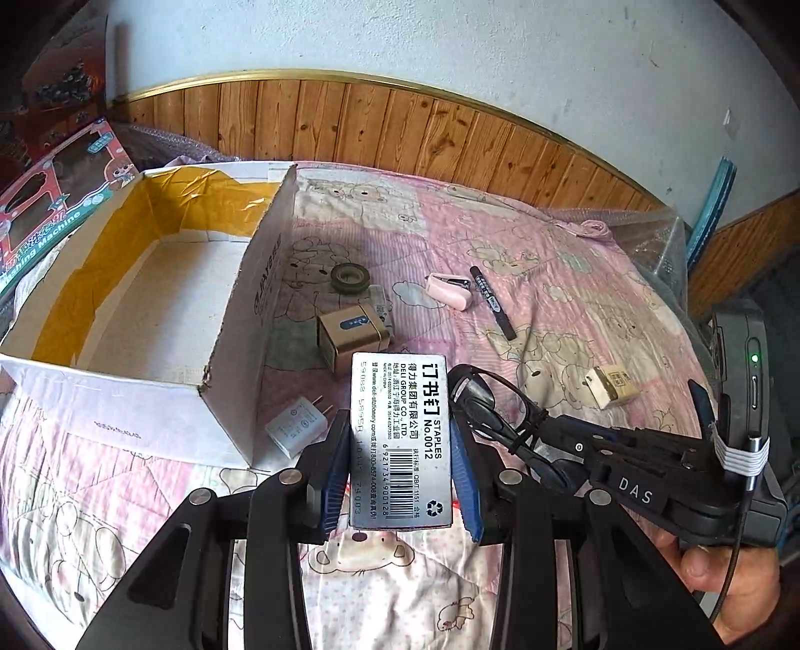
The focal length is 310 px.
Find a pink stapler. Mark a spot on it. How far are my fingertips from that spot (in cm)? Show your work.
Where the fingertips would meet: at (399, 419), depth ≈ 13.1 cm
Pink stapler: at (451, 290), depth ≈ 36.7 cm
Forward = object depth − fingertip depth = 36.7 − 13.1 = 23.6 cm
Right of the fingertips ≈ 6.3 cm
Down from the fingertips ≈ -9.4 cm
Total distance = √(forward² + right² + down²) = √(23.6² + 6.3² + (-9.4)²) = 26.2 cm
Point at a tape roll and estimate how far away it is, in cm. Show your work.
Location: (348, 278)
Edge pixels: (330, 278), (370, 278)
Apparent span = 370 − 330 = 40 px
Physical span ≈ 4.7 cm
Depth = focal length × physical span / apparent span = 310 × 4.7 / 40 = 36.4 cm
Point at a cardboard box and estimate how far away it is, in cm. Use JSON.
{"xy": [137, 344], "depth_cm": 23.6}
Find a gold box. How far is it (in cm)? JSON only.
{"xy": [348, 330], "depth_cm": 25.8}
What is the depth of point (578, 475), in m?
0.161
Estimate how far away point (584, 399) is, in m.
0.326
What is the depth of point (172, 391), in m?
0.111
